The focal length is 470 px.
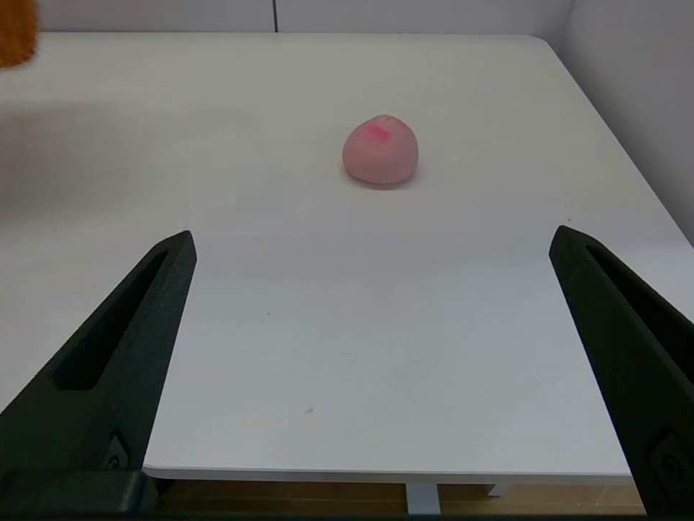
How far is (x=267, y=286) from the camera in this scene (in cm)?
31.6

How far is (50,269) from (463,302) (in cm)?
28.8

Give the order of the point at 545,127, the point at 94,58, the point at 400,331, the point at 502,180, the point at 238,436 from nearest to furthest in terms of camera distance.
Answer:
1. the point at 238,436
2. the point at 400,331
3. the point at 502,180
4. the point at 545,127
5. the point at 94,58

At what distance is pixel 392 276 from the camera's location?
325 mm

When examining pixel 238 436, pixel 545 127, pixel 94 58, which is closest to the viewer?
pixel 238 436

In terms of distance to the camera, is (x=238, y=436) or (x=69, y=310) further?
(x=69, y=310)

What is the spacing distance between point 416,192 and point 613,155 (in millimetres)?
195

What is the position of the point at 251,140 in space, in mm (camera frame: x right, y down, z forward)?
(-91, -114, 440)

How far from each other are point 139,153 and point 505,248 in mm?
329

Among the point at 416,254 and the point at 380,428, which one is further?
the point at 416,254

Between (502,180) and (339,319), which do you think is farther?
(502,180)

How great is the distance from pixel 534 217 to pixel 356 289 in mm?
160

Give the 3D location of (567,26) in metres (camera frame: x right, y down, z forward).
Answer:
(0.278, -0.295, 0.598)

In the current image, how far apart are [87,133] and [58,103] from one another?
0.08 metres

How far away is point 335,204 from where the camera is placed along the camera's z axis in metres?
0.38

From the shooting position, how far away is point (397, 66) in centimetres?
55.1

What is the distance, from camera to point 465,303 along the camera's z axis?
12.21 inches

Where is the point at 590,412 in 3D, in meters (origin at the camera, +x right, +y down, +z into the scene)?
(0.134, 0.084, 0.261)

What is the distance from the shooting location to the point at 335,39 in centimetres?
60.4

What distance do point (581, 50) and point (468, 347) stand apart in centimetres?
45.2

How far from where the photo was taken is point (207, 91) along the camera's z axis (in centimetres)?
50.3

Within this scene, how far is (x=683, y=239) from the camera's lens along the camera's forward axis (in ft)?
1.18

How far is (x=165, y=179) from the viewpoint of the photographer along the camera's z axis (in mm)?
397
